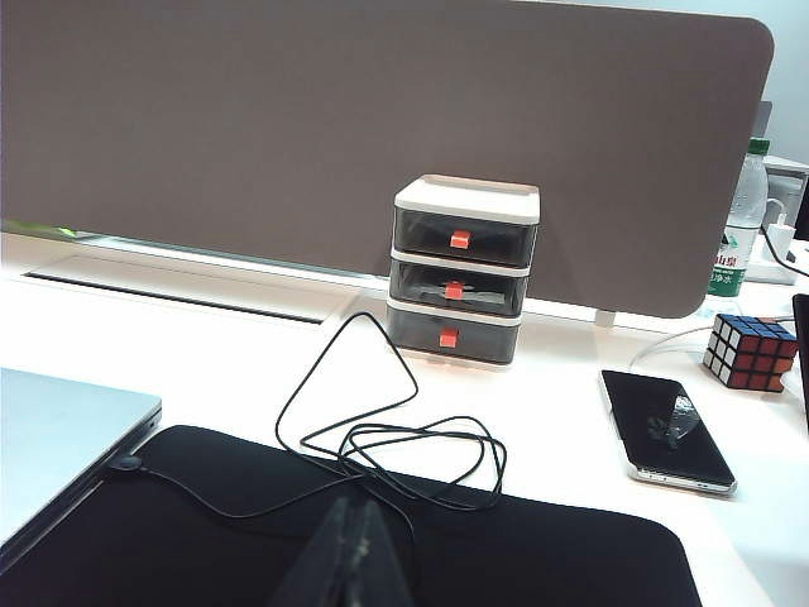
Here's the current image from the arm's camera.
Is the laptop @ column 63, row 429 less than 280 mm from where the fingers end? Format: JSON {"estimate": false}
